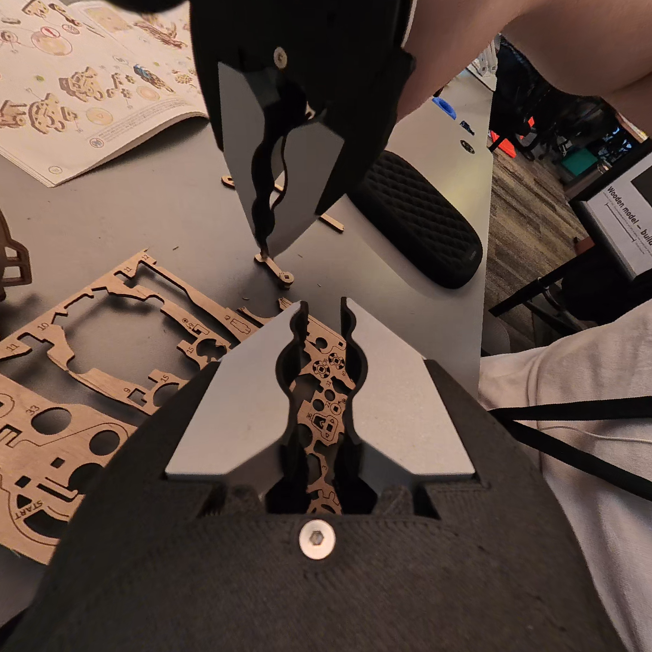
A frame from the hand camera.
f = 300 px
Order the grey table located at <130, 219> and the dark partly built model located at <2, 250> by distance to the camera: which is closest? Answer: the dark partly built model
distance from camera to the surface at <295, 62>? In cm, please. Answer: about 11.1 centimeters
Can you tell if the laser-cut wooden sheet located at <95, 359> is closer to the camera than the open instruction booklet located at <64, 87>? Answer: yes
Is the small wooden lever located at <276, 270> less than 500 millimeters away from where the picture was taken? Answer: yes
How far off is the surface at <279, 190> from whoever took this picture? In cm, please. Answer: about 26.8 centimeters
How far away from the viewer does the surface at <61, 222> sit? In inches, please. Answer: about 6.9 inches
